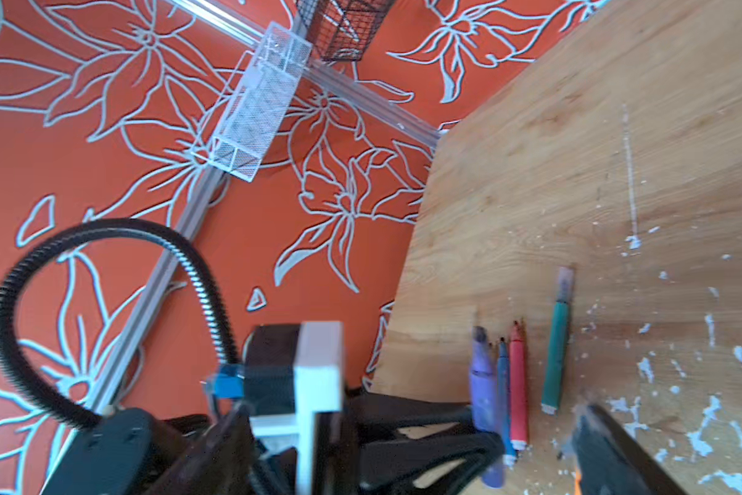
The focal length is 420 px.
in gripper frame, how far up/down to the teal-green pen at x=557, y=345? down: 22.4 centimeters
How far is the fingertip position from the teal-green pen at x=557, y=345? roughly 35.7 centimeters
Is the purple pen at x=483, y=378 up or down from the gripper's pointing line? down
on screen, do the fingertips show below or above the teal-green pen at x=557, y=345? below
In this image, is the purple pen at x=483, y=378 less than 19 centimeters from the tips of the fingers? yes
